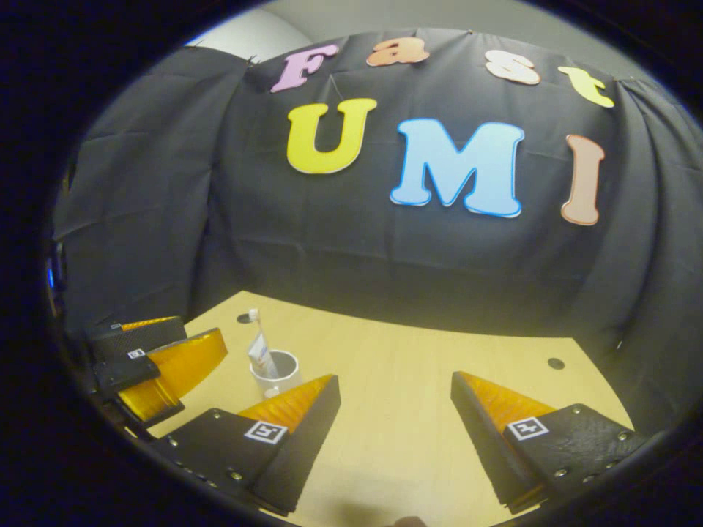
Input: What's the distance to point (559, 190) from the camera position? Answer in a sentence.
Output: It's roughly 0.408m from the lens.
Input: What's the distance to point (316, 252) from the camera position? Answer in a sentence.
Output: It's roughly 0.716m from the lens.
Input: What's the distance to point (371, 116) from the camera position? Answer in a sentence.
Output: It's roughly 0.566m from the lens.
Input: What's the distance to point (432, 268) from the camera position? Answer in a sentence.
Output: It's roughly 0.594m from the lens.
